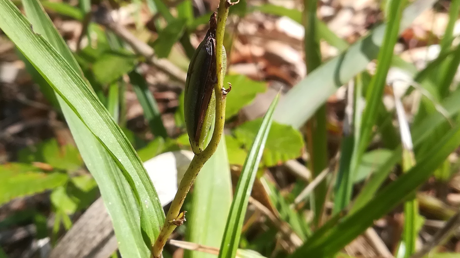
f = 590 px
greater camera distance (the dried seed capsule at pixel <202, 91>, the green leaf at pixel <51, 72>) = green leaf
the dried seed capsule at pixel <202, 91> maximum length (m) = 0.022
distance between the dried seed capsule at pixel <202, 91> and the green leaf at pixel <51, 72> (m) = 0.034
